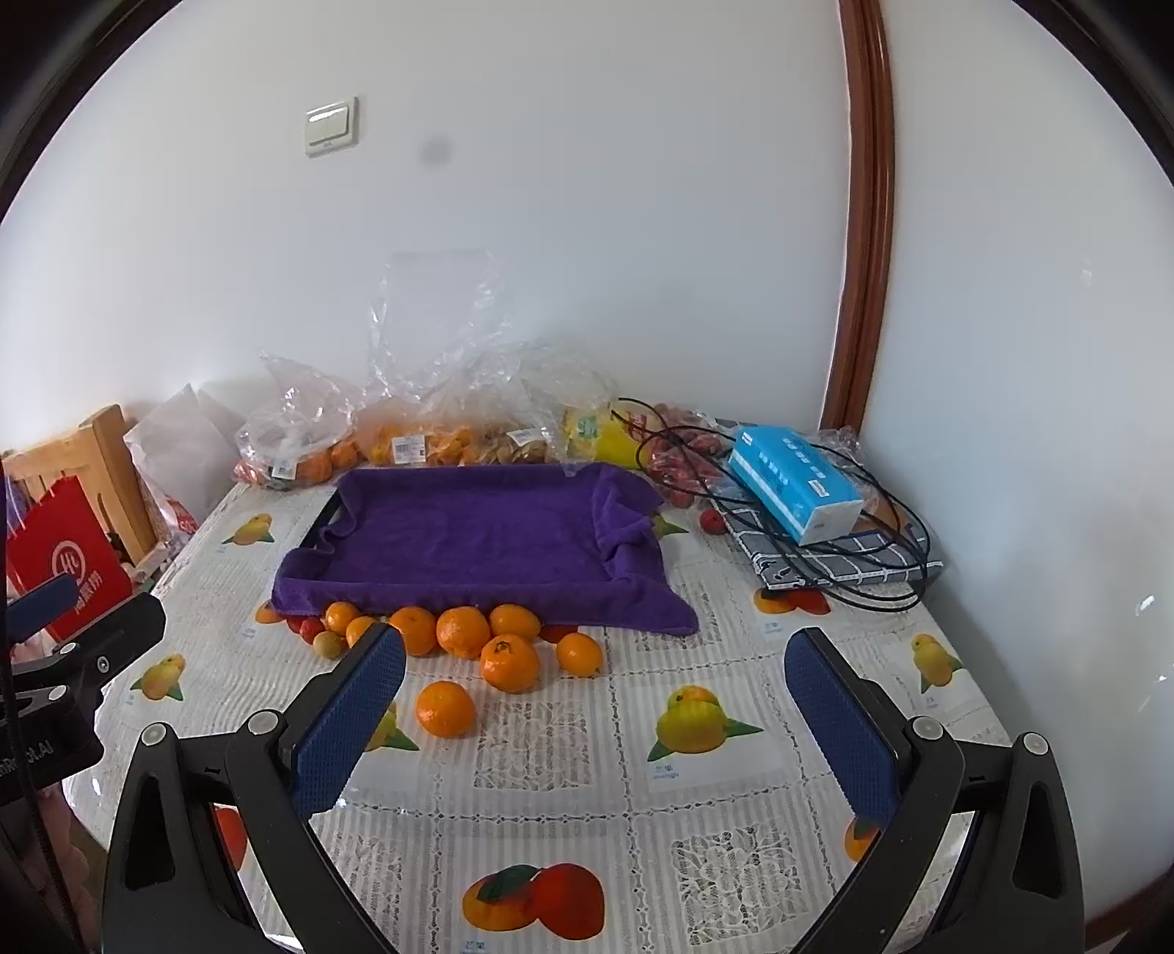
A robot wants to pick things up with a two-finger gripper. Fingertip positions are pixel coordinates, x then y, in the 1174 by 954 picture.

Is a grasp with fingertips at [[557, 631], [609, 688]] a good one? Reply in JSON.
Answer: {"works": true}

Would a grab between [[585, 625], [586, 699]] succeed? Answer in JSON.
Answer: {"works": true}

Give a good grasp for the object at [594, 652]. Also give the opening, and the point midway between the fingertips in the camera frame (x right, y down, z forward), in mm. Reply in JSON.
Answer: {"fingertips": [[555, 636], [606, 683]], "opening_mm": 60, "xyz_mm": [-12, 123, 334]}

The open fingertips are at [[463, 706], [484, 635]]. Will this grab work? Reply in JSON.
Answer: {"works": false, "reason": "slips"}

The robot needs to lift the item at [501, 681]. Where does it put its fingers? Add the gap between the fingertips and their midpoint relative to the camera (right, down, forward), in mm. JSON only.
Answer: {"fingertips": [[469, 663], [558, 677]], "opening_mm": 69, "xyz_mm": [-62, 128, 318]}

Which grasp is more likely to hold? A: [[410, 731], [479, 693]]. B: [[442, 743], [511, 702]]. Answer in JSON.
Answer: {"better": "A", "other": "slips"}

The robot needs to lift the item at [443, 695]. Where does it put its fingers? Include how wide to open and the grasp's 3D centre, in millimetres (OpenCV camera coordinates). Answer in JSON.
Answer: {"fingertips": [[409, 732], [486, 699]], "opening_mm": 63, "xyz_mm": [-105, 153, 282]}

